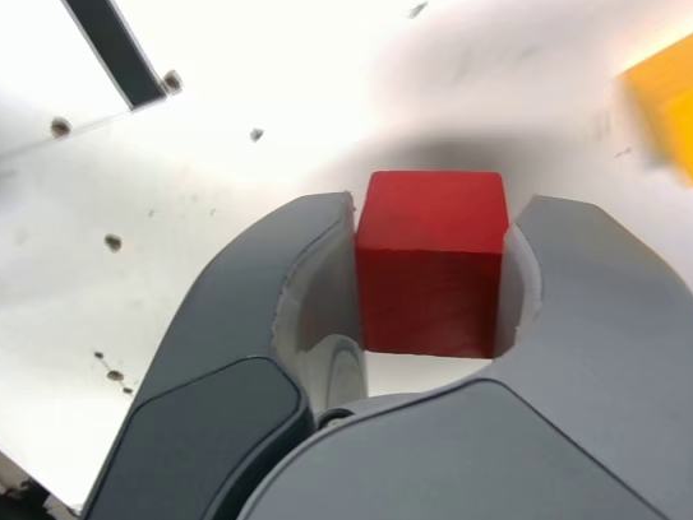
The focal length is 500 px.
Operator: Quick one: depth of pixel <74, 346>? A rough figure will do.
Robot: 33 cm
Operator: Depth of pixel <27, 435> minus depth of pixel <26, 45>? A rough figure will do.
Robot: 19 cm
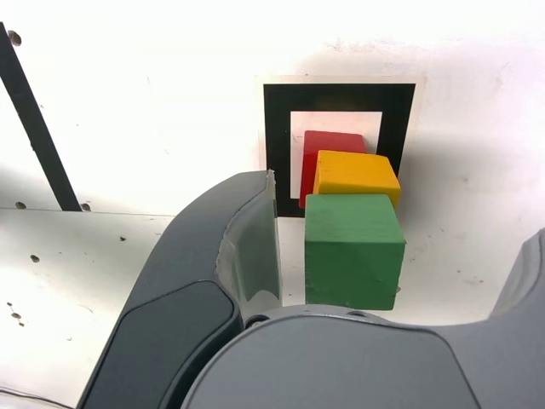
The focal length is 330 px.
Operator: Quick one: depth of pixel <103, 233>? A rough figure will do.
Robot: 31 cm
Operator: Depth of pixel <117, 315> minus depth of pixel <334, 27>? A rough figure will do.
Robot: 18 cm
